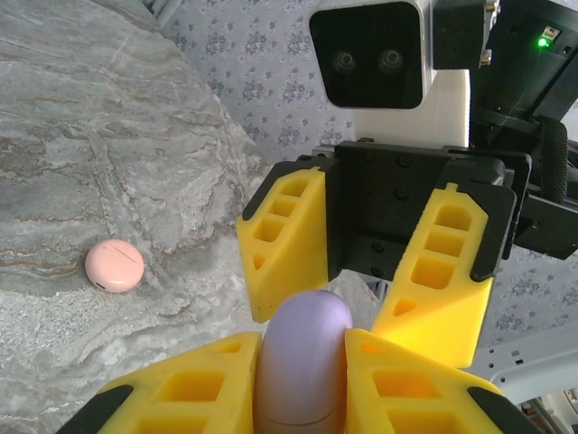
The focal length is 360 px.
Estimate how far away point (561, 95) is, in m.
0.19
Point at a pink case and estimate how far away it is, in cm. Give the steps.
Position in the image: (113, 266)
Edges: (114, 239), (114, 292)
Size in pixels = 292 - 239 = 53 px
Real size: about 4.8 cm
Distance = focal length * real size / size in pixels = 360 * 4.8 / 53 = 32.6 cm
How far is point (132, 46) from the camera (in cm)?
53.9
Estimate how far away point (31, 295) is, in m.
0.27
